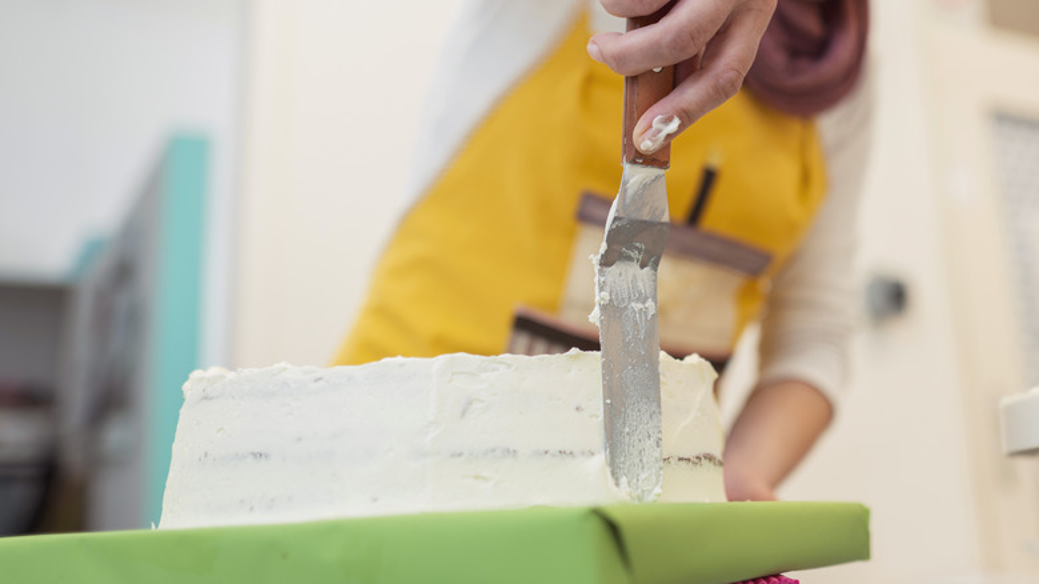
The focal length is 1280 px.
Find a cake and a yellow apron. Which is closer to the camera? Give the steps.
Cake: pixel (420, 439), depth ≈ 66.3 cm
Yellow apron: pixel (556, 216), depth ≈ 99.1 cm
Compare the depths: 66.3 < 99.1
Closer to the camera: cake
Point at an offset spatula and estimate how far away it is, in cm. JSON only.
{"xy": [636, 300], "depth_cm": 66.0}
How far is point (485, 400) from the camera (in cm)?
67.4
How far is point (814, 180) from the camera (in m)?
1.056
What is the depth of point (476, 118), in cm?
100.4
